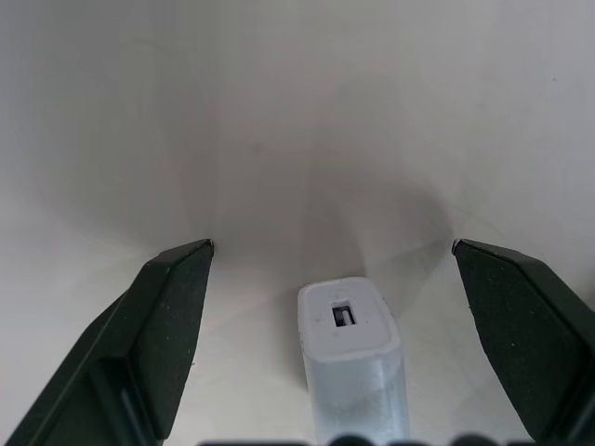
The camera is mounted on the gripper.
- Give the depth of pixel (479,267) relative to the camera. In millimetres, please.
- That's 90 millimetres.
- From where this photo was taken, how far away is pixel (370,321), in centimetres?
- Depth: 9.5 centimetres.
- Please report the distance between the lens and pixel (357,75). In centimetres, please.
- It's roughly 9.5 centimetres from the lens.
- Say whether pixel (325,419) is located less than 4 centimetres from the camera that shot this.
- no
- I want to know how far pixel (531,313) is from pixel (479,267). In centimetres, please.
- It's about 2.1 centimetres.
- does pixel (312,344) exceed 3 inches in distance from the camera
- yes
